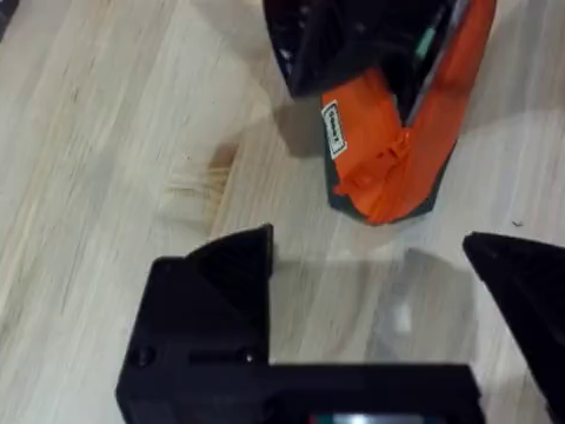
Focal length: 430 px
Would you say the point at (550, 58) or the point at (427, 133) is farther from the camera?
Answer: the point at (550, 58)
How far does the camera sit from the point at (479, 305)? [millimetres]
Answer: approximately 317mm
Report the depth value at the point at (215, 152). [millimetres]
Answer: approximately 345mm
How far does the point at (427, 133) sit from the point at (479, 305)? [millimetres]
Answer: approximately 141mm
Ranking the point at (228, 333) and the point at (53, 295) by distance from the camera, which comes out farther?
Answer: the point at (53, 295)
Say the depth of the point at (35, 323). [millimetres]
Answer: approximately 325mm
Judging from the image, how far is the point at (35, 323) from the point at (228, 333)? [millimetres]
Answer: approximately 290mm
